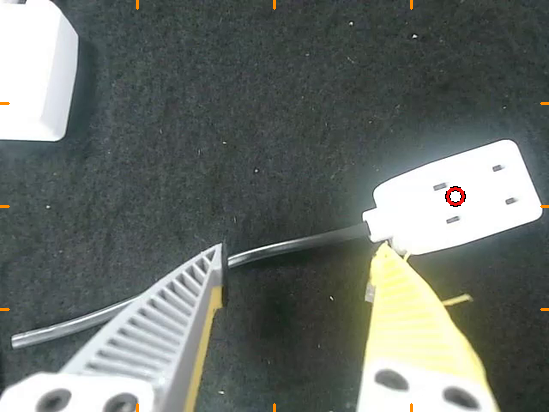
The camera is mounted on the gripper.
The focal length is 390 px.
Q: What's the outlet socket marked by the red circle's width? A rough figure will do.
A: 30 mm
